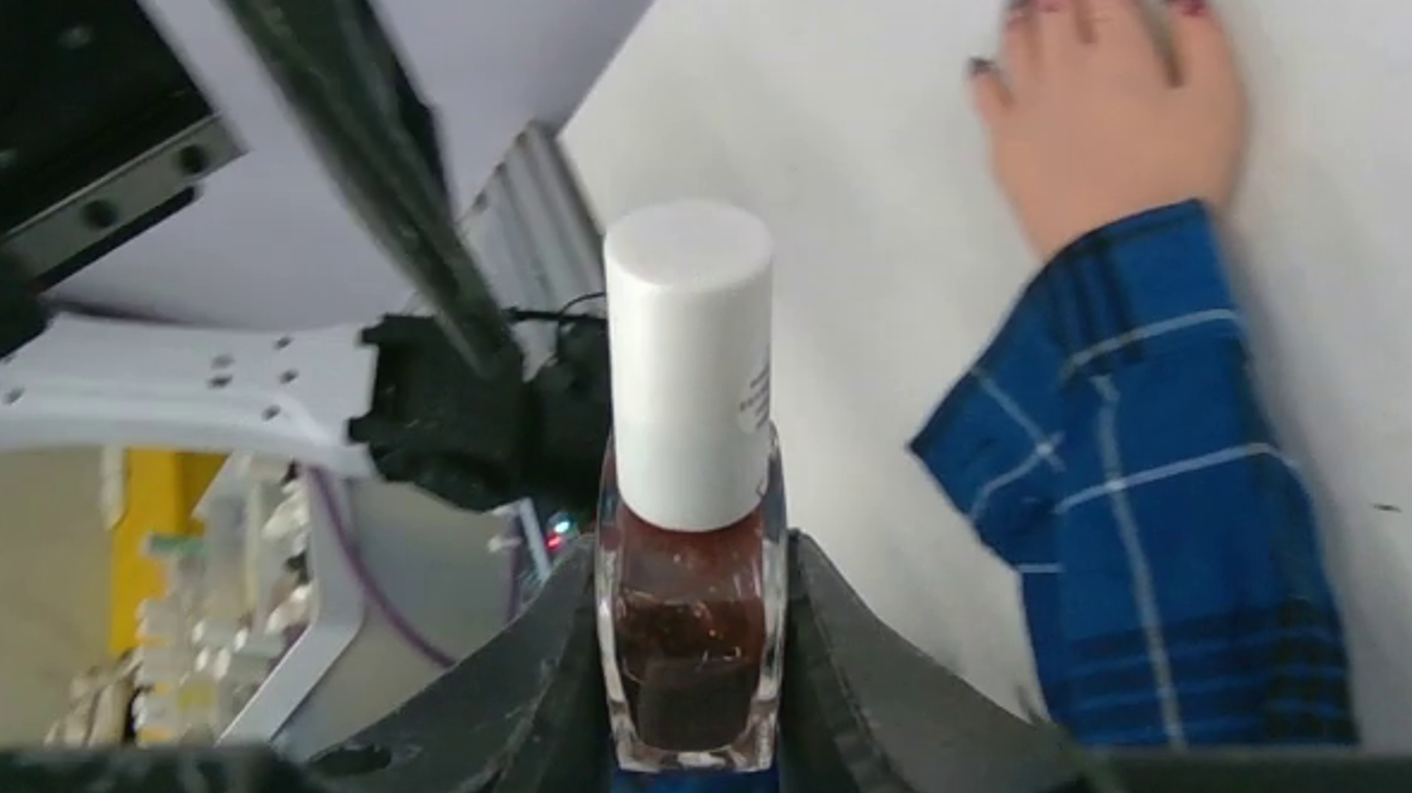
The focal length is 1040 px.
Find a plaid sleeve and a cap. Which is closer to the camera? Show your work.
Plaid sleeve: pixel (1096, 446), depth ≈ 31.8 cm
Cap: pixel (686, 247), depth ≈ 9.2 cm
Comparison: 9.2 < 31.8
Closer to the camera: cap
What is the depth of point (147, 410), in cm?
46.2
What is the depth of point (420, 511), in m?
0.74
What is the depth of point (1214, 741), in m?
0.28
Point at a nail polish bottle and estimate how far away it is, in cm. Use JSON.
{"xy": [694, 530], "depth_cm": 10.8}
